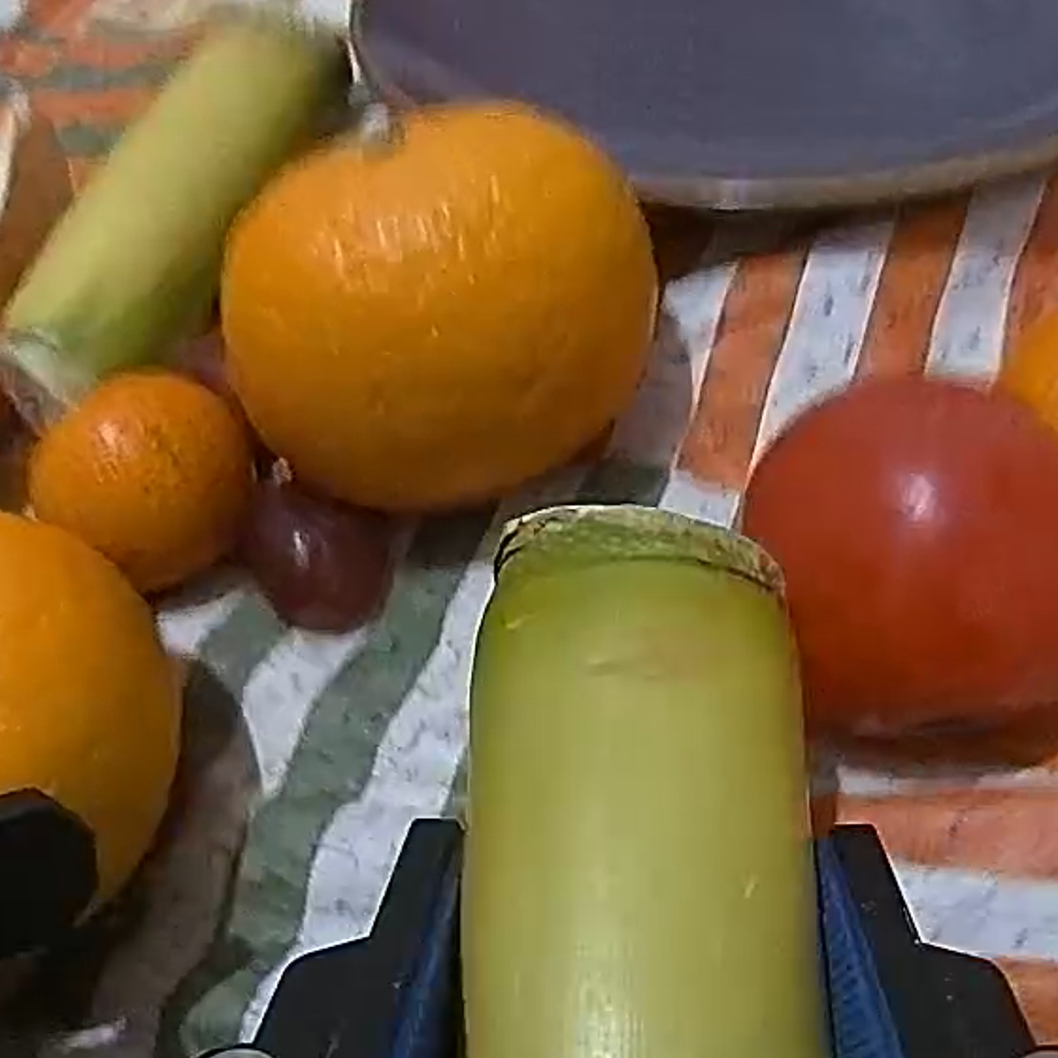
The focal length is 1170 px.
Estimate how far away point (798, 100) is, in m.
0.215
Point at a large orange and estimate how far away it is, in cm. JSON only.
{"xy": [440, 295], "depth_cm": 14.9}
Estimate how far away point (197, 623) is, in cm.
17.5
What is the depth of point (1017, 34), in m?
0.216
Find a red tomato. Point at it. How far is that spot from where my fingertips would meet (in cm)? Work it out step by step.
Where the fingertips would meet: at (641, 901), depth: about 12.9 cm
Red tomato: at (943, 549), depth: about 13.0 cm
Forward = object depth - fingertip depth = 13.0 - 12.9 = 0.1 cm
Right of the fingertips: about 3.5 cm
Down from the fingertips: about -4.0 cm
Total distance = sqrt(forward^2 + right^2 + down^2) = sqrt(0.1^2 + 3.5^2 + (-4.0)^2) = 5.3 cm
